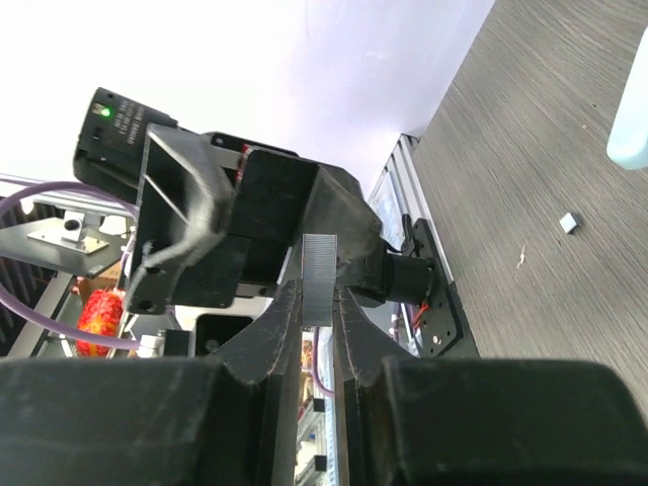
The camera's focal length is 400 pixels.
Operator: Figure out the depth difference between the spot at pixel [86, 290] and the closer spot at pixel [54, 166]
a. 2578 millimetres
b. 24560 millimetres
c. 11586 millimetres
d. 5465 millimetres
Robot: a.
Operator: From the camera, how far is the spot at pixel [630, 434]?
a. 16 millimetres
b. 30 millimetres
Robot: b.
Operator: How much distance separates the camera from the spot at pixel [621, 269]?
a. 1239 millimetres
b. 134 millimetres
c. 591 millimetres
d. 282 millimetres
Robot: d.
